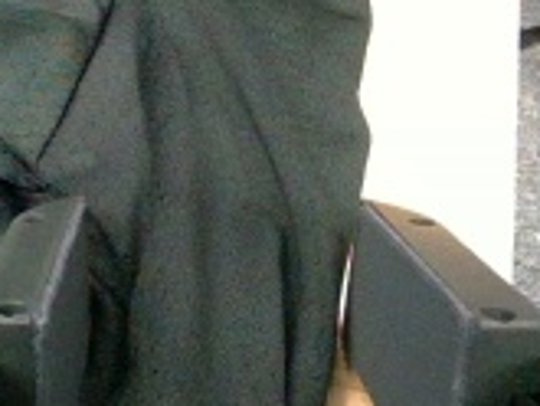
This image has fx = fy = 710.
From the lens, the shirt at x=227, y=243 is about 11.5 cm away.
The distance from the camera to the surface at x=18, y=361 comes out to 6.9 cm.
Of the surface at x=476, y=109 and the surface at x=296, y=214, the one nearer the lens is the surface at x=296, y=214.
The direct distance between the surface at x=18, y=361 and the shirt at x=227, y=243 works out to 5.1 cm.
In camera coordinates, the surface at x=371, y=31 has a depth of 14.6 cm.
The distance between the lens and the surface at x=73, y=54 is 14.4 cm.
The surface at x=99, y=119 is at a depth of 13.1 cm.
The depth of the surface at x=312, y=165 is 12.7 cm.
